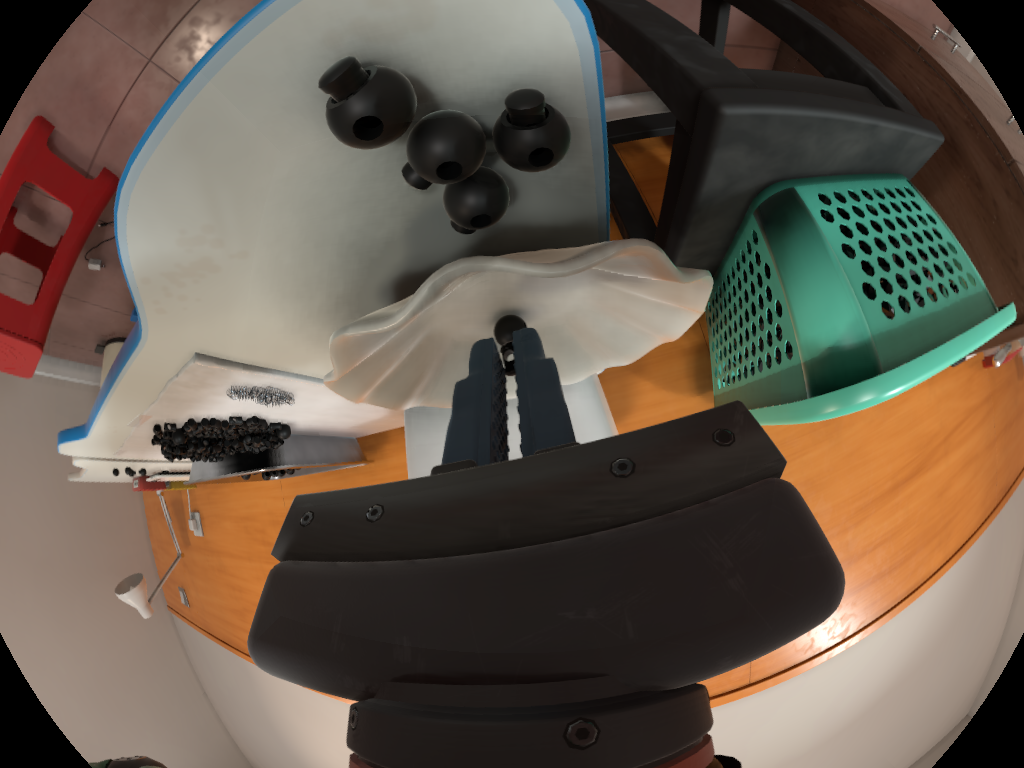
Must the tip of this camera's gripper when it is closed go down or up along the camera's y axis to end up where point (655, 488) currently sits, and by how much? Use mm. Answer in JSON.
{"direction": "down", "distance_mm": 31}

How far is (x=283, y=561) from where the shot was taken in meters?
0.061

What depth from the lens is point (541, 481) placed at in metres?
0.061

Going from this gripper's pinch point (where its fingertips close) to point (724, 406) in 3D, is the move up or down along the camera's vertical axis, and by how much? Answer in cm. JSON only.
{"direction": "down", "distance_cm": 1.9}

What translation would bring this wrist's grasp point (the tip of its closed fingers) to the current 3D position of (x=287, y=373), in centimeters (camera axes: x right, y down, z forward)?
(-14.4, 0.7, 3.8)

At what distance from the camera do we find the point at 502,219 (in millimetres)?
108

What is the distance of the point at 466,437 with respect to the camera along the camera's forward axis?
9.6 centimetres

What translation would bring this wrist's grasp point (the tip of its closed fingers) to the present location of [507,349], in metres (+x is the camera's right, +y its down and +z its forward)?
(-0.001, -0.002, 0.001)

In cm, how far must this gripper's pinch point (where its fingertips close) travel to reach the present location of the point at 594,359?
9.2

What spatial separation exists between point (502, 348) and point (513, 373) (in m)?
0.012

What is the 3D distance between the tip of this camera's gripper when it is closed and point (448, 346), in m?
0.056

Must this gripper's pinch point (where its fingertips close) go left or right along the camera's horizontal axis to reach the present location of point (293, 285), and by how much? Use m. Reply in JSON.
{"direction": "left", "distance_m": 0.083}

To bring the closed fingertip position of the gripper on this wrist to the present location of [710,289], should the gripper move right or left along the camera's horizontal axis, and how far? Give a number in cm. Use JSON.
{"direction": "right", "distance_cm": 7.8}

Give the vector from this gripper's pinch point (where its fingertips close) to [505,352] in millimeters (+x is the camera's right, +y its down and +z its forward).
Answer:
(-2, 0, 1)

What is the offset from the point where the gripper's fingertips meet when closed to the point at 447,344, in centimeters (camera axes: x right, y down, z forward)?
(-3.5, -0.9, 4.0)

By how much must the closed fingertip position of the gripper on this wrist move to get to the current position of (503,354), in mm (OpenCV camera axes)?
(-2, 1, 2)

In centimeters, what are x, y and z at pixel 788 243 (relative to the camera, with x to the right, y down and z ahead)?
(18.5, -9.4, 16.3)

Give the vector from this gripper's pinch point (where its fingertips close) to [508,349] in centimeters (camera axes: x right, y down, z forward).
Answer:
(0.0, -0.2, 0.1)
